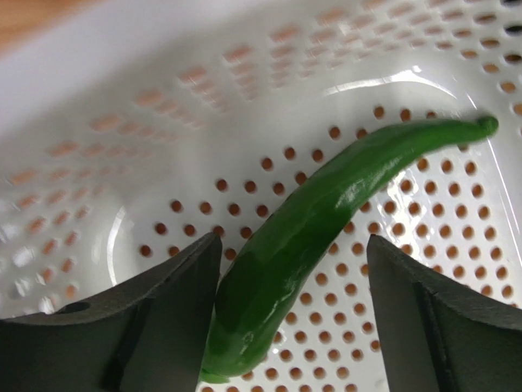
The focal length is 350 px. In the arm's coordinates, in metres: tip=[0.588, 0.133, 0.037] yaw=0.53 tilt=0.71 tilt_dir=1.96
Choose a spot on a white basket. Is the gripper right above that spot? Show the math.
White basket: at (515, 204)
Spot straight below the gripper: (294, 244)
Offset right in the picture ≈ 0.106 m
Offset up in the picture ≈ 0.014 m
Picture right, in the arm's axes = (cos(yaw), sin(yaw)) = (cos(0.53), sin(0.53)) = (0.863, 0.506)
Picture up, in the arm's axes = (-sin(yaw), cos(yaw)) = (-0.506, 0.863)
Move = offset right × picture right + offset up × picture up = 0.106 × (0.863, 0.506) + 0.014 × (-0.506, 0.863) = (0.084, 0.066) m
Target = tip + move = (0.588, 0.133) + (0.084, 0.066) = (0.672, 0.199) m
Length of the move = √(0.084² + 0.066²) = 0.107 m
Lined up (within 0.02 m)? 0.107 ≥ 0.02, so no
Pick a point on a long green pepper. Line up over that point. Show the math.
Long green pepper: at (327, 221)
Spot straight below the gripper: (294, 244)
Offset right in the picture ≈ 0.010 m
Offset up in the picture ≈ 0.014 m
Picture right, in the arm's axes = (cos(yaw), sin(yaw)) = (cos(0.53), sin(0.53)) = (0.863, 0.506)
Picture up, in the arm's axes = (-sin(yaw), cos(yaw)) = (-0.506, 0.863)
Move = offset right × picture right + offset up × picture up = 0.010 × (0.863, 0.506) + 0.014 × (-0.506, 0.863) = (0.002, 0.017) m
Target = tip + move = (0.588, 0.133) + (0.002, 0.017) = (0.590, 0.150) m
Length of the move = √(0.002² + 0.017²) = 0.017 m
Lined up already (within 0.02 m)? 0.017 < 0.02, so yes
